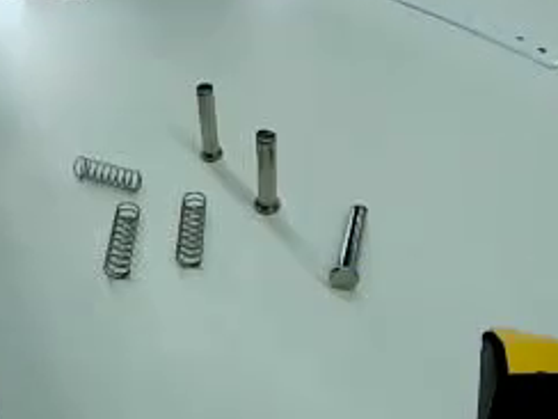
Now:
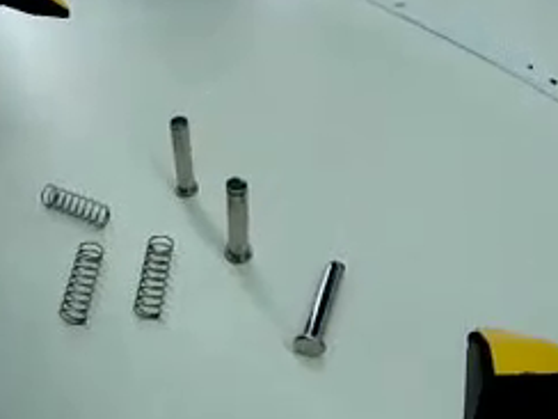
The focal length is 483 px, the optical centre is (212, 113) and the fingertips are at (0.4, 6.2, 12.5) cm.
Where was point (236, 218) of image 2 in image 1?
[265, 172]
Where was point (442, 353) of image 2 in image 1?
[460, 300]
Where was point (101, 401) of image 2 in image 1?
[149, 347]
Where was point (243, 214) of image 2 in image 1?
[273, 162]
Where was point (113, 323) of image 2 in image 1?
[154, 275]
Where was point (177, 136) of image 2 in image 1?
[202, 102]
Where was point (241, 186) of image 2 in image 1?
[269, 136]
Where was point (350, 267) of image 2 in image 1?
[371, 212]
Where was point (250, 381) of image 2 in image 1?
[283, 317]
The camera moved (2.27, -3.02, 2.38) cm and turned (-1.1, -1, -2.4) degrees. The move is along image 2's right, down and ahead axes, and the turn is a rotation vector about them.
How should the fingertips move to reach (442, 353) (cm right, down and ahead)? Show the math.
Match in image 1: (460, 300)
Lens distortion: too large to triangulate
Depth ~ 21.5 cm
Right of the camera ~ 12.4 cm
Down from the camera ~ 12.9 cm
From the fingertips = (right, down, depth) - fingertips = (12.4, 12.9, 21.5) - (0.4, 6.2, 12.5) = (12.0, 6.7, 9.0) cm
Would closing now pinch that exact spot? no
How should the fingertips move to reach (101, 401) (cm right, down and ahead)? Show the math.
Match in image 1: (149, 347)
Lens distortion: too large to triangulate
Depth ~ 20.7 cm
Right of the camera ~ -5.6 cm
Down from the camera ~ 14.5 cm
From the fingertips = (right, down, depth) - fingertips = (-5.6, 14.5, 20.7) - (0.4, 6.2, 12.5) = (-6.0, 8.3, 8.2) cm
Would closing now pinch that exact spot? no
